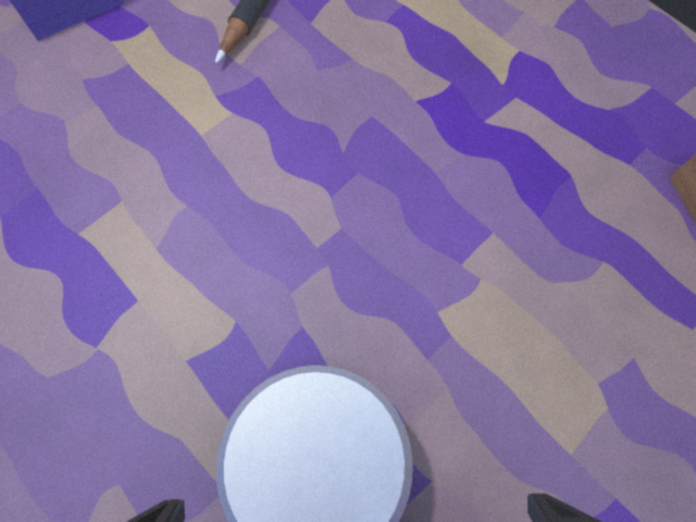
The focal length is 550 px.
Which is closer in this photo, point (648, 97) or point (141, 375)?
point (141, 375)

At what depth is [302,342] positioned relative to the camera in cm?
29.0

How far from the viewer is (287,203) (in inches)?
12.57

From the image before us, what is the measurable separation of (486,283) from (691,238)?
0.12 m

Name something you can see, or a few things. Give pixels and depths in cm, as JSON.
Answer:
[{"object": "marker", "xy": [240, 24], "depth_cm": 35.1}, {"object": "can", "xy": [314, 451], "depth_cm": 23.7}]

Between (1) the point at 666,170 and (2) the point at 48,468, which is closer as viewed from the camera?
(2) the point at 48,468

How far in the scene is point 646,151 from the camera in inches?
13.21

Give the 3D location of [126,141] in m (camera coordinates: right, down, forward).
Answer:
(-0.134, -0.072, 0.333)

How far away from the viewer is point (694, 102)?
349 millimetres

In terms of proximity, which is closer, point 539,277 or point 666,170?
point 539,277

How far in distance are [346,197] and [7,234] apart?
0.19m

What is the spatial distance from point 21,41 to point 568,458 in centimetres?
41.1

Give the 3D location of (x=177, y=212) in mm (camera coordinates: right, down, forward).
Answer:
(-98, -28, 316)

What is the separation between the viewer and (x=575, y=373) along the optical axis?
28.6cm

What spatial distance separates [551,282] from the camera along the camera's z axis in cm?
30.4

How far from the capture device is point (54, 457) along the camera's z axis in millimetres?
268

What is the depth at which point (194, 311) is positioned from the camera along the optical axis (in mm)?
295

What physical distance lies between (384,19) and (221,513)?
314 millimetres
